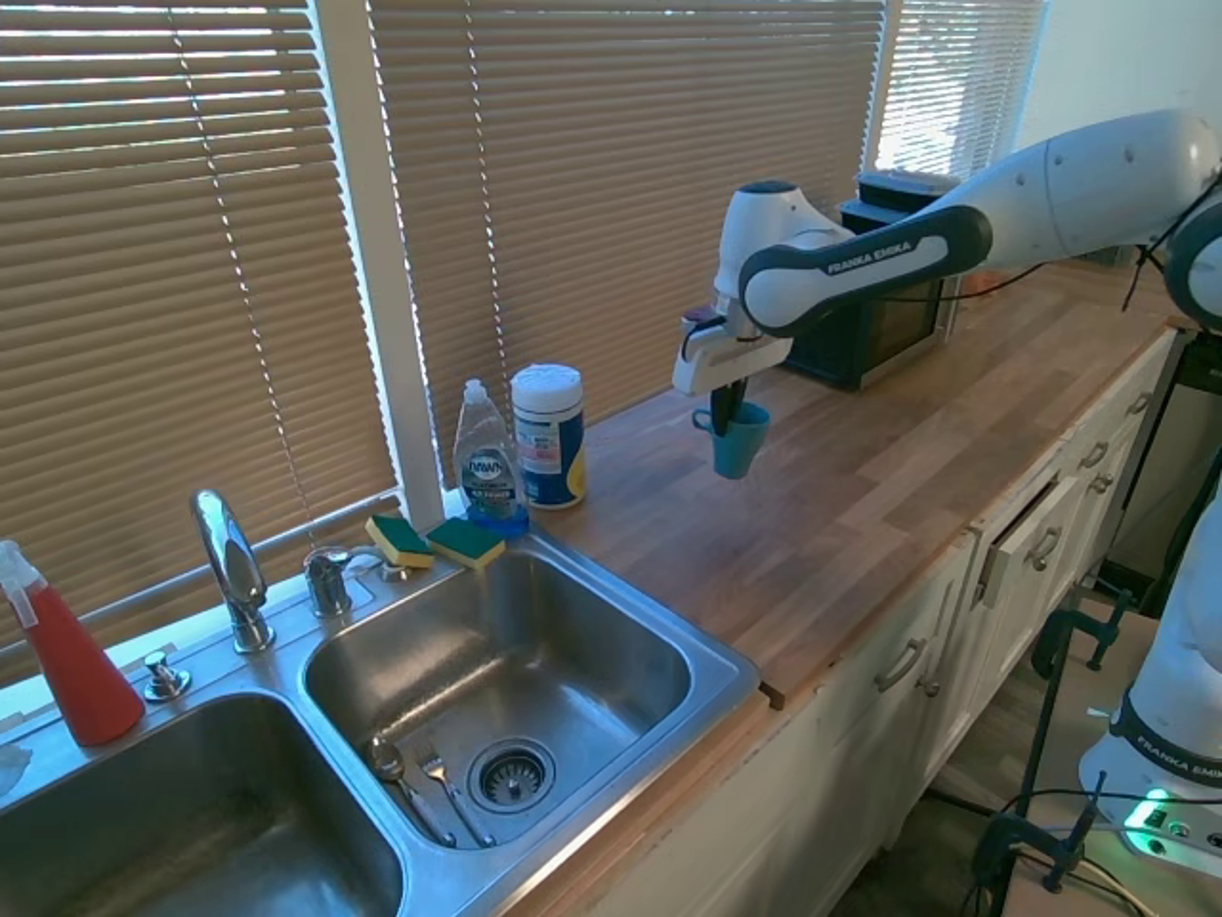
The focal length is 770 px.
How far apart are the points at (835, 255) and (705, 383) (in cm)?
25.7
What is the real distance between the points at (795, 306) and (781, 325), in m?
0.03
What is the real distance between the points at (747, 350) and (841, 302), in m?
0.23
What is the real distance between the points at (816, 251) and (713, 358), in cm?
21.7
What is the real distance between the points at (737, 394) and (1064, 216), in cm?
44.9
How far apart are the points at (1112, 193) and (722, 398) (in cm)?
48.5
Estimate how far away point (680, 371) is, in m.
0.94
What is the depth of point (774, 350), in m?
1.02
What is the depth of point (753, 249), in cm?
87.4
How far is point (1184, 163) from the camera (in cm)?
60.8
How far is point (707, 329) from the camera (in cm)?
93.0
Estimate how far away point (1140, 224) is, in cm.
64.7
